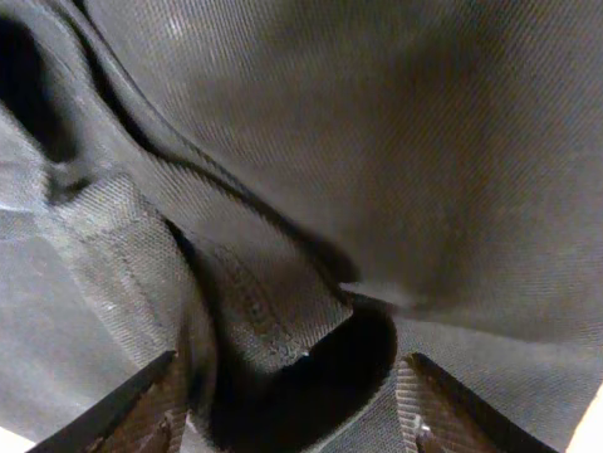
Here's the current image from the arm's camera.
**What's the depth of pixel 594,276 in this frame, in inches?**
4.2

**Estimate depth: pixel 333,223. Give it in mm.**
102

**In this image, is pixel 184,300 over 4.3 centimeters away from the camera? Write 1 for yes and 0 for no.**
1

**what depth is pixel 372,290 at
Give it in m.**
0.110

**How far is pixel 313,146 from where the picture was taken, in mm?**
93

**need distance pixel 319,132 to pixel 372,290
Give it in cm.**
4.5

